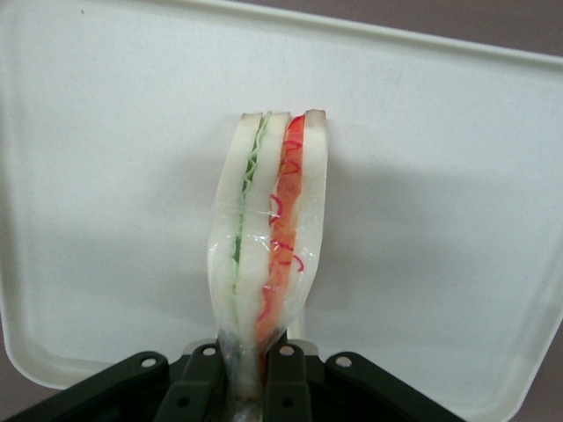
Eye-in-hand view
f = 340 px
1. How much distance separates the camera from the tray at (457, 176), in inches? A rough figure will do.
8 in.
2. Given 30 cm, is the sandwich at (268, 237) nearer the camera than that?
Yes.
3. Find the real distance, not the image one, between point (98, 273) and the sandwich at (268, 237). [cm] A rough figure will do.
15 cm.
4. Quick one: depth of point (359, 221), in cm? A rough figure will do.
22 cm.
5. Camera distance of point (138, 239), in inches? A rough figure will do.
9 in.
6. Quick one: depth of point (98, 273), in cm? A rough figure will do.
23 cm.
